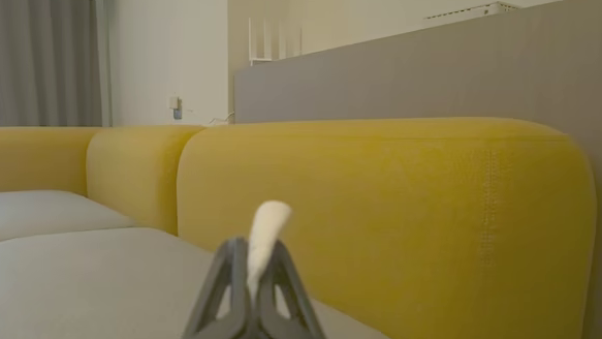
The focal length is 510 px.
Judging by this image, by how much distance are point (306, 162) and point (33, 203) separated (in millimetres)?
1382

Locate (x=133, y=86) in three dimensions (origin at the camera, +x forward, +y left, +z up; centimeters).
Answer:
(285.4, 96.0, 47.8)

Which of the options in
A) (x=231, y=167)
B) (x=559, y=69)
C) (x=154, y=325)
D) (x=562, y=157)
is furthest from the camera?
(x=231, y=167)

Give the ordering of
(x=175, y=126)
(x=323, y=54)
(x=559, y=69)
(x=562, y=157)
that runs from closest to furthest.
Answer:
(x=562, y=157), (x=559, y=69), (x=323, y=54), (x=175, y=126)

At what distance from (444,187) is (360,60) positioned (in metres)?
0.66

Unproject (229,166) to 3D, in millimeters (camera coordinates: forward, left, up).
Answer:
(1299, 186, 7)

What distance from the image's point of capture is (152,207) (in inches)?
67.26

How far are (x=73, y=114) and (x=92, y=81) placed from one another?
0.881 feet

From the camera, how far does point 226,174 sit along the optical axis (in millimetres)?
1309

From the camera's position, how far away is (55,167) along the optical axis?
245.2cm

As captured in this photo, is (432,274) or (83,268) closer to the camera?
(432,274)

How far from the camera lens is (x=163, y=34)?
2.44m

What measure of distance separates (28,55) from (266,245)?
3.64m

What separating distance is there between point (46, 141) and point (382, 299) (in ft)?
7.11

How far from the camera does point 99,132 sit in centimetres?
253.5

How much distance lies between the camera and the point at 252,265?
0.293 ft

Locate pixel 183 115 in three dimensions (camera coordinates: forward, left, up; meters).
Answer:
(2.288, 0.539, 0.248)

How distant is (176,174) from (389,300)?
102.3 centimetres

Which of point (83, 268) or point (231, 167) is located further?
point (231, 167)

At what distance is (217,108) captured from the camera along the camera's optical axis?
78.83 inches

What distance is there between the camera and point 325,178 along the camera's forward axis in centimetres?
97.6

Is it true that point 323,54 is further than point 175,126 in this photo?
No

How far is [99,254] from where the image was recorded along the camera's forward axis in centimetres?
111.5
